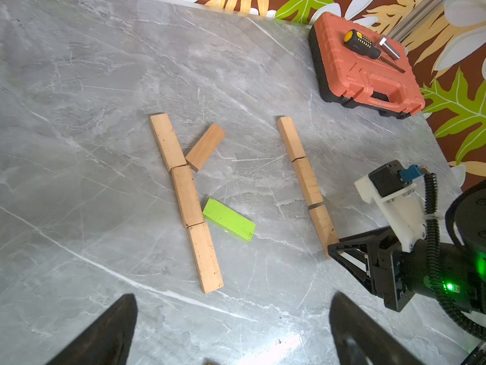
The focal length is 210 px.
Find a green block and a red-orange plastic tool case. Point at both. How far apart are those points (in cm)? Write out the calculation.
Green block: at (217, 213), depth ≈ 28.3 cm
Red-orange plastic tool case: at (358, 80), depth ≈ 41.8 cm
Offset across the image ≈ 35.2 cm
Depth offset = 41.8 - 28.3 = 13.5 cm
Distance = √(offset across the image² + depth offset²) = √(35.2² + 13.5²) = 37.7 cm
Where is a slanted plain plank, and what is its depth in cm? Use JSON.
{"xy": [196, 158], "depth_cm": 29.6}
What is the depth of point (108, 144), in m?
0.272
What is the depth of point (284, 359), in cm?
26.9
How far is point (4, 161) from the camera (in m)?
0.228
